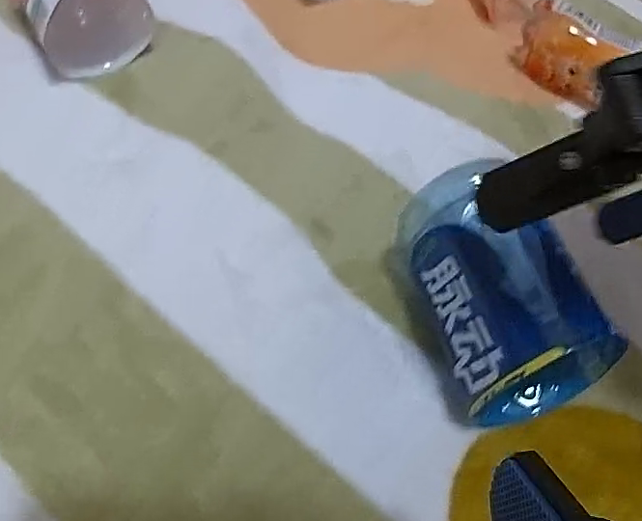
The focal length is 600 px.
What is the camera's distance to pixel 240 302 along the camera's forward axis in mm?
236

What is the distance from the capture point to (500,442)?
22.1 cm

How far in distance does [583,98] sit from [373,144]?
0.176 m

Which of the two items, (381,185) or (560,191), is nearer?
(560,191)

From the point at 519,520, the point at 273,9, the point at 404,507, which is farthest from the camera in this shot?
the point at 273,9

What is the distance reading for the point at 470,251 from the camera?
0.213m

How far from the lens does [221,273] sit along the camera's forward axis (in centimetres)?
24.3

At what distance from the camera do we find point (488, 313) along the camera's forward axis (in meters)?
0.205

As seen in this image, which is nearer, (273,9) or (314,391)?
(314,391)

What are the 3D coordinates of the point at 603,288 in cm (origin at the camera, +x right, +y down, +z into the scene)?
(15.3, 1.3, 29.5)

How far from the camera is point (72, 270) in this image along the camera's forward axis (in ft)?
0.744

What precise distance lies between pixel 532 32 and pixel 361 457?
12.91 inches

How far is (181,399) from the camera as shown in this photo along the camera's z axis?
0.202m

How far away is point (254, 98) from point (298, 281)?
0.130m

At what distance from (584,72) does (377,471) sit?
0.313 meters

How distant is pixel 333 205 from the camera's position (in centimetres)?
28.7

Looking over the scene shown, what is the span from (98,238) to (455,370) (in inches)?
6.06

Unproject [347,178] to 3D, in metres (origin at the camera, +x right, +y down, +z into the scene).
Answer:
(0.014, -0.042, 0.304)

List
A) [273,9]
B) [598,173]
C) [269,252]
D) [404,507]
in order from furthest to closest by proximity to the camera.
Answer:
[273,9] → [269,252] → [404,507] → [598,173]

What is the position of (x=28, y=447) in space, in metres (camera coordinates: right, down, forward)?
(-0.098, 0.063, 0.177)

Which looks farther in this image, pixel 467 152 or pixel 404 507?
pixel 467 152

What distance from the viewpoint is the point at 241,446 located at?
7.74 inches

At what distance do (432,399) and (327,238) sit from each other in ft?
0.288
